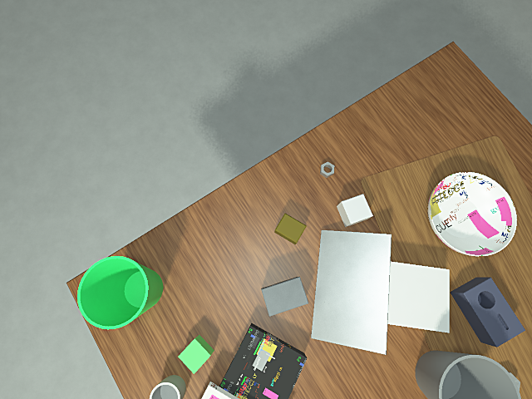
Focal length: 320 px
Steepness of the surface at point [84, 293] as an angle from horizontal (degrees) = 81
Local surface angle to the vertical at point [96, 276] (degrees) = 8
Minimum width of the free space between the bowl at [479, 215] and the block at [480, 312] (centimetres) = 2.8
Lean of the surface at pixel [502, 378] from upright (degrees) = 9
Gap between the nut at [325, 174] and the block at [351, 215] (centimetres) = 4.6
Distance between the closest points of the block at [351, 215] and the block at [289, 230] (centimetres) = 5.6
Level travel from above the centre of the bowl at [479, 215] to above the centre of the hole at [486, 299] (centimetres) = 11.3
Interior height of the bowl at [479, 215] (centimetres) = 3.1
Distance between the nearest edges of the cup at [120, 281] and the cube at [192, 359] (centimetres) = 6.8
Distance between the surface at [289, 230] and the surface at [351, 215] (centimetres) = 8.6
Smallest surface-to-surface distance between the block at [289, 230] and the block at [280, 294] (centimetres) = 4.4
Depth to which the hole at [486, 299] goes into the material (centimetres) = 2.8
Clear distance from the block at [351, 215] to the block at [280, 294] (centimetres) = 10.0
